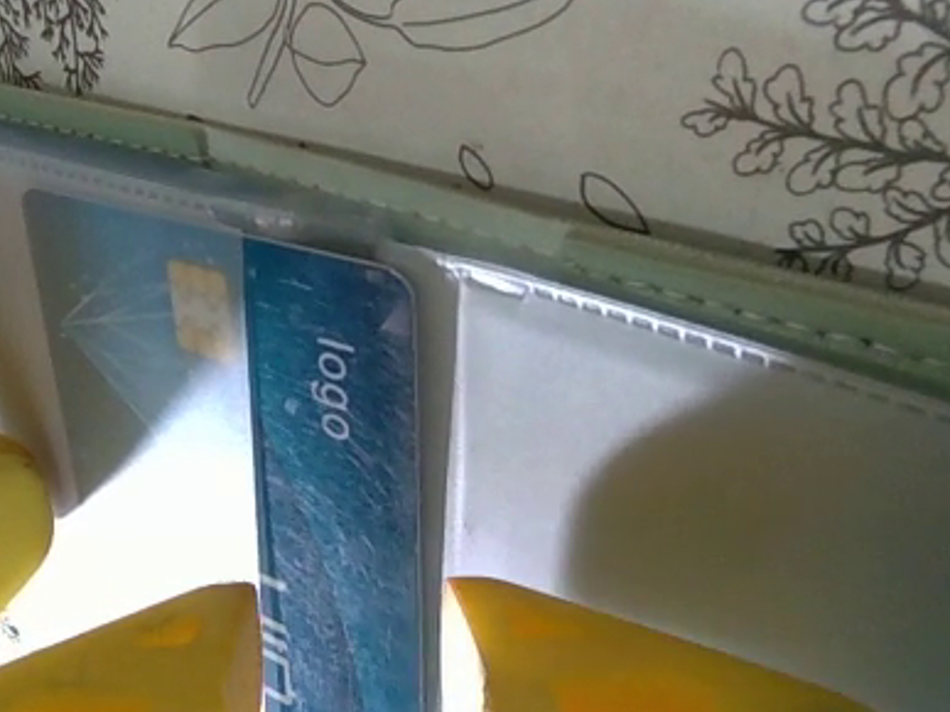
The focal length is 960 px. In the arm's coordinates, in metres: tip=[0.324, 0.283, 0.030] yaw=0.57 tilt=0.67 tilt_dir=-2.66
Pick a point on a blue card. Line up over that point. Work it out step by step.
Blue card: at (335, 482)
Spot straight below the gripper: (415, 565)
Error right in the picture ≈ -0.010 m
Error up in the picture ≈ 0.006 m
Picture right, in the arm's axes = (cos(yaw), sin(yaw)) = (cos(0.57), sin(0.57)) = (0.842, 0.540)
Picture up, in the arm's axes = (-sin(yaw), cos(yaw)) = (-0.540, 0.842)
Move = error right × picture right + error up × picture up = -0.010 × (0.842, 0.540) + 0.006 × (-0.540, 0.842) = (-0.012, 0.000) m
Goal = tip + move = (0.324, 0.283) + (-0.012, 0.000) = (0.312, 0.283) m
Length of the move = √((-0.012)² + 0.000²) = 0.012 m
Lined up already (within 0.02 m)? 0.012 < 0.02, so yes
